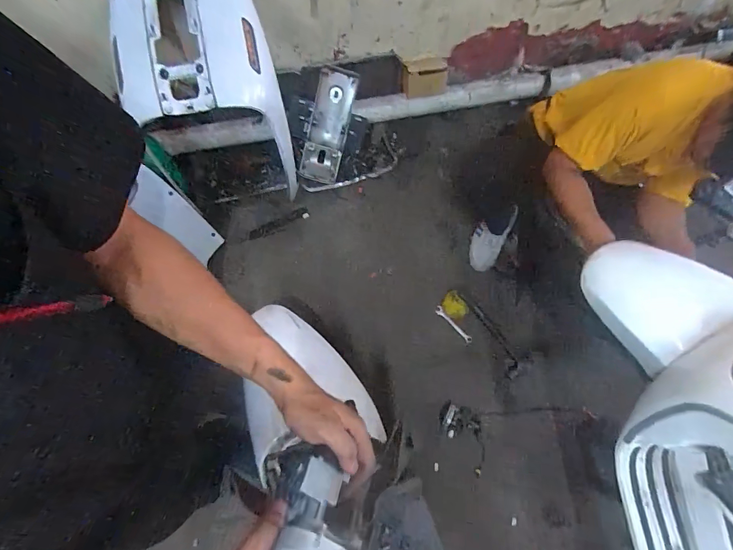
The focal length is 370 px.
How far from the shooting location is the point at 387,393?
4.509 feet

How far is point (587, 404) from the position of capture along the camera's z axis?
1.146m

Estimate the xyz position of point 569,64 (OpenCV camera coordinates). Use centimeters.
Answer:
(76.6, -79.5, 141.1)

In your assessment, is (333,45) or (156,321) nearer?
(156,321)

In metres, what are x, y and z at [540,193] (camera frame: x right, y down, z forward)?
(0.554, -0.258, 1.187)

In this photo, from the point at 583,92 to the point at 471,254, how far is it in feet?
1.866

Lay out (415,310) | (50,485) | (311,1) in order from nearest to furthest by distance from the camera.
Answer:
(50,485)
(311,1)
(415,310)

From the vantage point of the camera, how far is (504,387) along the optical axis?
4.118 ft

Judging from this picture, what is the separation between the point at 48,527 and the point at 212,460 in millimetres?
262

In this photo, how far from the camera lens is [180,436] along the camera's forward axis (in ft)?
2.545

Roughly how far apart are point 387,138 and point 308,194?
1.203 feet

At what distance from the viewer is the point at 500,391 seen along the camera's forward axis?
1.259m

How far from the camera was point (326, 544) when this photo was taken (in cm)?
32.2

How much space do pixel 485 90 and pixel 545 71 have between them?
21.7 cm

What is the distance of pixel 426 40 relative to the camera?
1.236 metres

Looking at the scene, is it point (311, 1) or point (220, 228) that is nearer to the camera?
point (311, 1)

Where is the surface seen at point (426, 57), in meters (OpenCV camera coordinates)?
(0.206, -0.744, 1.279)

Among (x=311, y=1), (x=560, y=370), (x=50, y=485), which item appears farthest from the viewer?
(x=560, y=370)

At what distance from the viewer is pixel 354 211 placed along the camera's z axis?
56.20 inches

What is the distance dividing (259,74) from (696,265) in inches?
42.20

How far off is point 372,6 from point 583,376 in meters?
1.302

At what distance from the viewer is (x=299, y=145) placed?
138.9 centimetres

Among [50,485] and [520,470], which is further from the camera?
[520,470]
